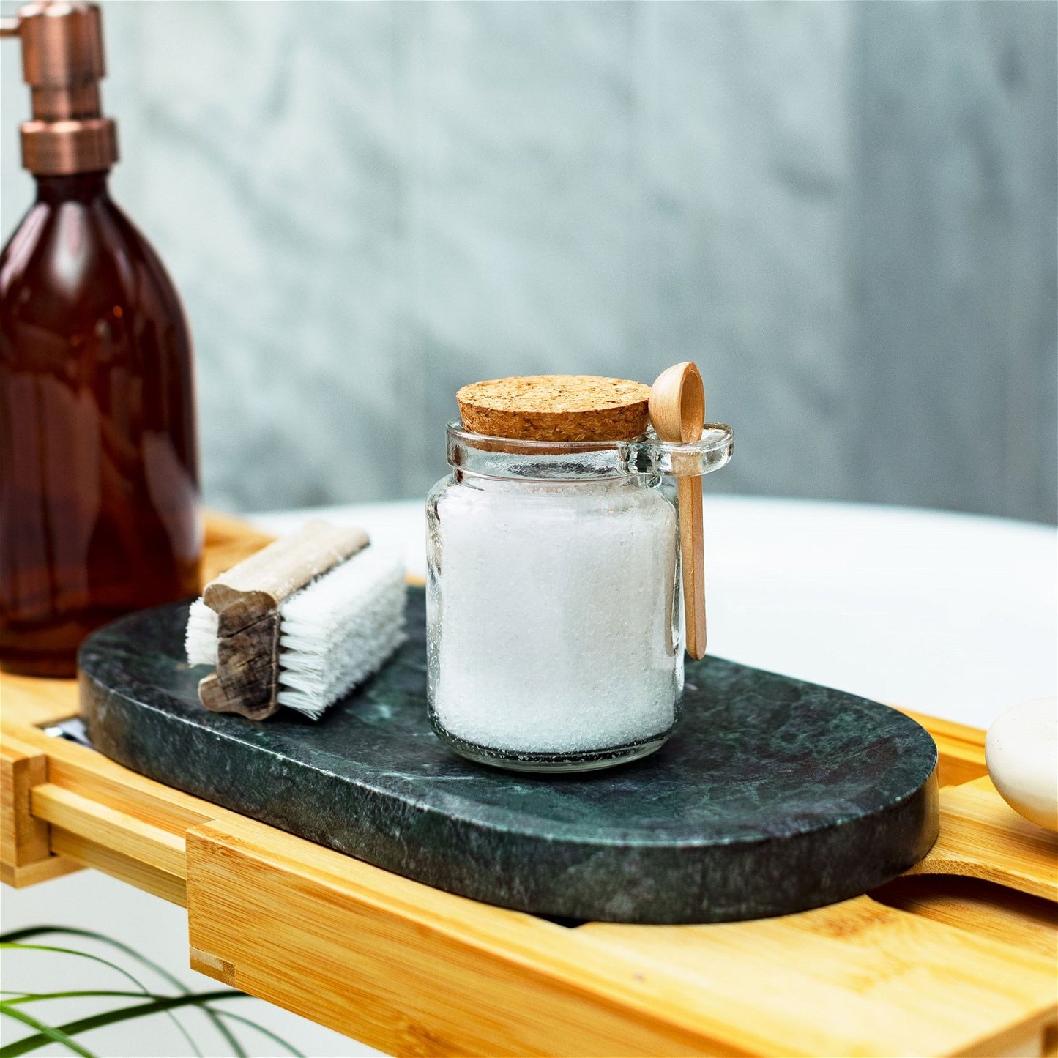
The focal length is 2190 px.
real length of the jar lip located at <587, 455> (centimetres)? Number only. 8
From the image, estimate how long the wooden spoon really is. Give it in centimetres. Number only. 8
Can the hand, opened 3 cm, get around the glass jar? no
How big is the cork lid along its longest side (centimetres)? Number only. 5
